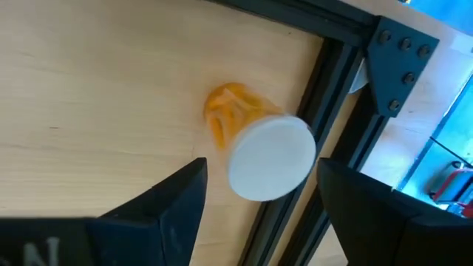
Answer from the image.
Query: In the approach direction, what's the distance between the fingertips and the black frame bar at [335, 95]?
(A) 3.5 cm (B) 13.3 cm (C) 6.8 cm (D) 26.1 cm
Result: (C)
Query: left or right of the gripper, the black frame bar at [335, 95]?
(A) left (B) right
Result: (B)
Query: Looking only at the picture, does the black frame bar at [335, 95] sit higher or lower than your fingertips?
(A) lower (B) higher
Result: (B)
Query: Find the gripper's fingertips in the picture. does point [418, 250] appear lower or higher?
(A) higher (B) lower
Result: (B)
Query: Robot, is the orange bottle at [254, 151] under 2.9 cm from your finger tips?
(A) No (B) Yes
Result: (B)
